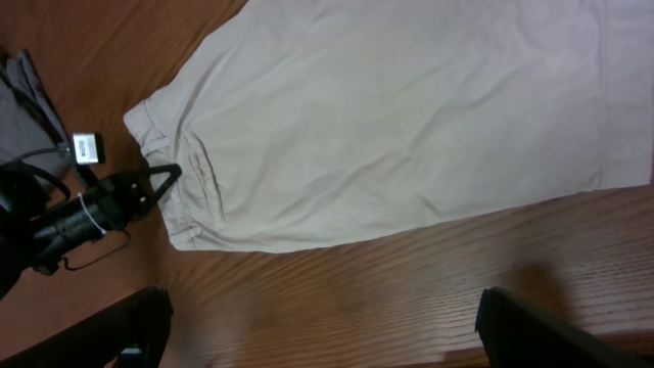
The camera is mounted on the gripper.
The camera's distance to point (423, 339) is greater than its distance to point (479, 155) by 0.062 m.
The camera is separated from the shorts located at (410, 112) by 0.324 m.
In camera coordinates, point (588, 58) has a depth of 0.255 m.
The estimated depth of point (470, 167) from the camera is 0.308 m.
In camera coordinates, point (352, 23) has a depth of 0.333 m.
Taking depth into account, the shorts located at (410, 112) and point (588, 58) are 0.142 m apart.
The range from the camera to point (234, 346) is 0.510 m.
